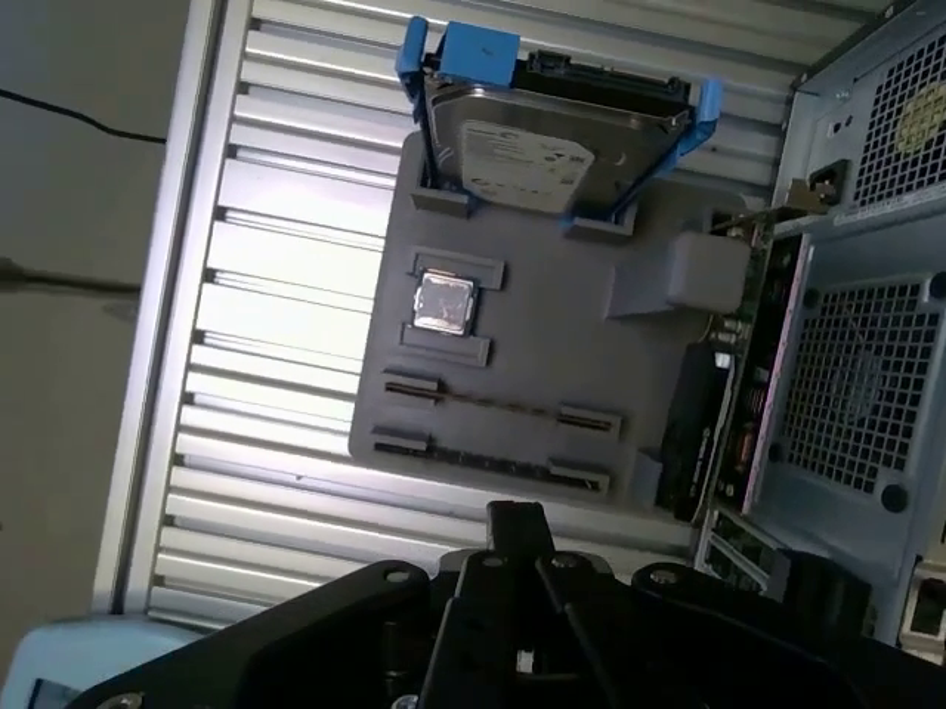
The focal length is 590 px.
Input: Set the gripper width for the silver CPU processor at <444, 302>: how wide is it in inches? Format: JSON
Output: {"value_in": 1.4}
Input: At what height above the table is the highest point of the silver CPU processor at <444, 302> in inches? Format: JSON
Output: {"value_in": 0.8}
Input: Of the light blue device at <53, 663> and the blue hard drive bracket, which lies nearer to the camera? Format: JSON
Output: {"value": "blue hard drive bracket"}
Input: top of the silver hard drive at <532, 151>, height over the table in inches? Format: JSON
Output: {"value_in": 6.0}
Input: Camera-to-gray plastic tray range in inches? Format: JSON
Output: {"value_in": 14.3}
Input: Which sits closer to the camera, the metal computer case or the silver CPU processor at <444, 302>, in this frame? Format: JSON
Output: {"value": "metal computer case"}
